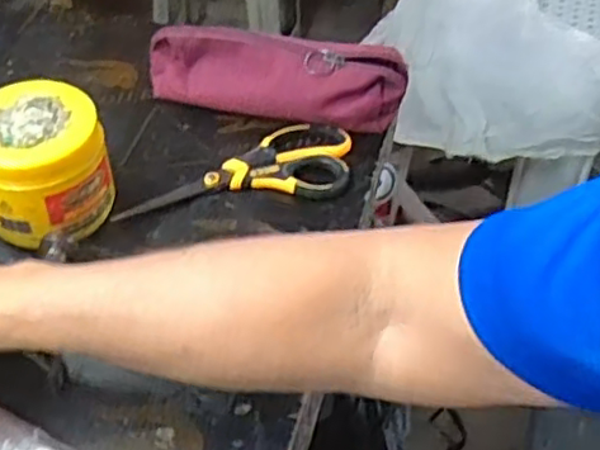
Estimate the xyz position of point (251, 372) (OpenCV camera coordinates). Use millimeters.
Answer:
(-26, 75, 403)

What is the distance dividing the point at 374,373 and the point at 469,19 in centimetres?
78.0

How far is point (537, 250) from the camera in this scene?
1.012 ft

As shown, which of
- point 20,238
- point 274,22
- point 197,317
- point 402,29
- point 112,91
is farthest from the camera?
point 274,22

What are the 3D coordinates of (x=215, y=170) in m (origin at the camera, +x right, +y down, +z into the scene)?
(-0.069, -0.045, 0.611)

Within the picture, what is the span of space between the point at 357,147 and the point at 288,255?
0.835 ft

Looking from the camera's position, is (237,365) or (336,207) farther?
(336,207)

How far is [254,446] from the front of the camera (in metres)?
0.459

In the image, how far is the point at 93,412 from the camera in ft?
1.552

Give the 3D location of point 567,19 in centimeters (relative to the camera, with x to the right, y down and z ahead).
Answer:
(35.3, -27.4, 101.3)

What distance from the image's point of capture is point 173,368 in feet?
1.355

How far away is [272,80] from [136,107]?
13.4cm

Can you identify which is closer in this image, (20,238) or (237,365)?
(237,365)

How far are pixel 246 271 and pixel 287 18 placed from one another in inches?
69.18

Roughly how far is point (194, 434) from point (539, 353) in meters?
0.229

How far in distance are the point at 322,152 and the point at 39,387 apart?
28.1 centimetres

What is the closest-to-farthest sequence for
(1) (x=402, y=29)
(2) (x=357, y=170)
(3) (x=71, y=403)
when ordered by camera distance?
(3) (x=71, y=403)
(2) (x=357, y=170)
(1) (x=402, y=29)

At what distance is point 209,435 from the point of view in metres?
0.464

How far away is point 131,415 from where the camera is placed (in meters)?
0.473

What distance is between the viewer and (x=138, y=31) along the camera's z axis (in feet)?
2.471

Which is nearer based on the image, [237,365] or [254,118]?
[237,365]

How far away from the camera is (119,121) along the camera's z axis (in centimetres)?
65.6

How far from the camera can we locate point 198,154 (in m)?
0.636
